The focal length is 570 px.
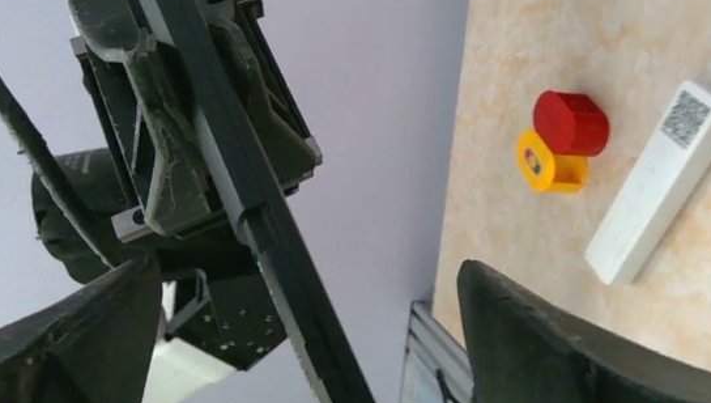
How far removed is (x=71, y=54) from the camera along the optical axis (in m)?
0.63

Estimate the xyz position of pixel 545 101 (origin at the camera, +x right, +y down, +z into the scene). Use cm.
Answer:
(15.6, -8.3, 47.5)

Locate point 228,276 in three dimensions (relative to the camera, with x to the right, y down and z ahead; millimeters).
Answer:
(-67, 39, 293)

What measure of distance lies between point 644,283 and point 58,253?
0.38 metres

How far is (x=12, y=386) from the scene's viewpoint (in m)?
0.07

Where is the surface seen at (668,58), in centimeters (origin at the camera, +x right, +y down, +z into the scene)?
(21.3, -9.8, 39.6)

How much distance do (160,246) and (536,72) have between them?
40.1 cm

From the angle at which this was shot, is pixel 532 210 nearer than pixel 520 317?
No

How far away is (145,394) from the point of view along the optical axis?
0.35m

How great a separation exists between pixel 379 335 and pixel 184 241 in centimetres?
55.7

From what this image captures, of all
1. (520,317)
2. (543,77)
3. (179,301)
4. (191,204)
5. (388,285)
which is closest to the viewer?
(520,317)

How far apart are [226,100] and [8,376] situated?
0.231 feet

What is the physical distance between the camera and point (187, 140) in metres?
0.14

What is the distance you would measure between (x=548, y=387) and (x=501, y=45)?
568mm

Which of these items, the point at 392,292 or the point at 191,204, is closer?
the point at 191,204

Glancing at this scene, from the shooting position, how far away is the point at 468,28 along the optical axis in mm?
684

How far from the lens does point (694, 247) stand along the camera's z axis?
371 millimetres

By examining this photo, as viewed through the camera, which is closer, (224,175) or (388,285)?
(224,175)

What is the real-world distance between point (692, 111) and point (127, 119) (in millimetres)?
323

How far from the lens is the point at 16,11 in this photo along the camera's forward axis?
61.2cm

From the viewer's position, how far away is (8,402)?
7.4cm

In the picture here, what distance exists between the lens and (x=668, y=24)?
0.40 meters

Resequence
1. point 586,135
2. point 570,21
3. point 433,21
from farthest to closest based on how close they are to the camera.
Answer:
point 433,21, point 570,21, point 586,135
